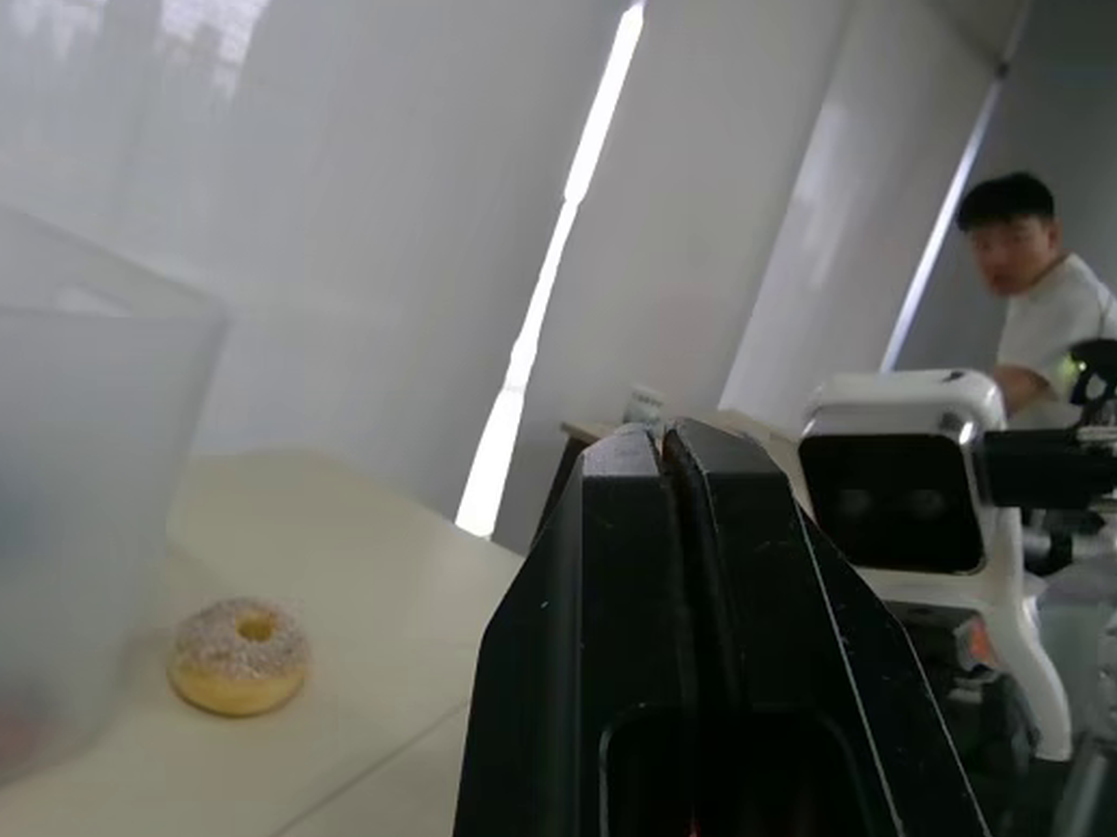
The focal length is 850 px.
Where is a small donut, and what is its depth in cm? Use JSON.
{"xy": [236, 656], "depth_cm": 46.5}
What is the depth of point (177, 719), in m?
0.446
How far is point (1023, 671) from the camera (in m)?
0.215
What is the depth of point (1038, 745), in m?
0.218
